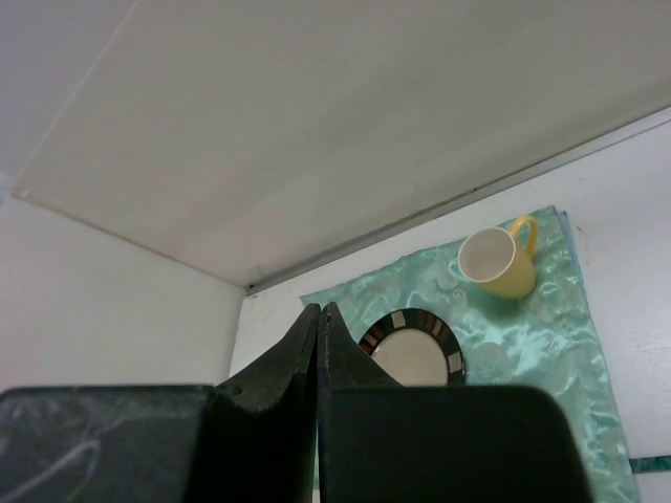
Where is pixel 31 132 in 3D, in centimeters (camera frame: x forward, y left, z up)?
(71.4, 53.3, 21.3)

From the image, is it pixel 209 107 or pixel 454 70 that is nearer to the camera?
pixel 454 70

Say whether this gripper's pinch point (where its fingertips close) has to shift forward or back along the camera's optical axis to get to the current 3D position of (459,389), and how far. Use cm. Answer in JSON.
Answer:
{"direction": "back", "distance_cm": 11.6}

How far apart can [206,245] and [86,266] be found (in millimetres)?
254

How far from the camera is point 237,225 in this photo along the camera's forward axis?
2.950 ft

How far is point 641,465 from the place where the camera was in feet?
1.396

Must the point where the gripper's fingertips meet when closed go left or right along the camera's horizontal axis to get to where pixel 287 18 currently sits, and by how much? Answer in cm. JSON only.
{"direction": "left", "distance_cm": 5.5}

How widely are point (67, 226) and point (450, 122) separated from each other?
80.8 cm

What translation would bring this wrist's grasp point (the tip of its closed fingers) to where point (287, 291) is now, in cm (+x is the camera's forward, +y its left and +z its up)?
(85.6, 11.5, -7.1)

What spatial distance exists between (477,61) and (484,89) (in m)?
0.048

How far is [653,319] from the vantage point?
47.3 cm

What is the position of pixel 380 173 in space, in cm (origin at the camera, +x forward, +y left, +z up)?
(72.9, -7.5, 14.3)

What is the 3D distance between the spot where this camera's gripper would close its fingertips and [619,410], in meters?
0.471

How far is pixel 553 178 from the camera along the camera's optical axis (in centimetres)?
63.7

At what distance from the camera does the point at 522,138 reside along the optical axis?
0.641 metres

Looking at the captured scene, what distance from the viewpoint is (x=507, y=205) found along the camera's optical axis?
26.53 inches

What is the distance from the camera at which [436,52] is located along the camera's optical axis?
52.6 cm

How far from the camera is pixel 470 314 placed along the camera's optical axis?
0.631m

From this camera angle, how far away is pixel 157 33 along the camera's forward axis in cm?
52.6

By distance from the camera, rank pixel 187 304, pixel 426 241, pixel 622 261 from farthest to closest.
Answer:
1. pixel 187 304
2. pixel 426 241
3. pixel 622 261

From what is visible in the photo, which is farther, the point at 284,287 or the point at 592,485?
the point at 284,287

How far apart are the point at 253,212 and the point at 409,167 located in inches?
13.17

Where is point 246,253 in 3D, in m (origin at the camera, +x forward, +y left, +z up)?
(0.998, 0.218, 0.004)

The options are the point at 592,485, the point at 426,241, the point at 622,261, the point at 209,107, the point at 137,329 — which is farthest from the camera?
the point at 137,329

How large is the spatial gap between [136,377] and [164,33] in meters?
0.699

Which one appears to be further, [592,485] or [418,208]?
[418,208]

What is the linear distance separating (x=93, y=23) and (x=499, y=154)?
0.620 m
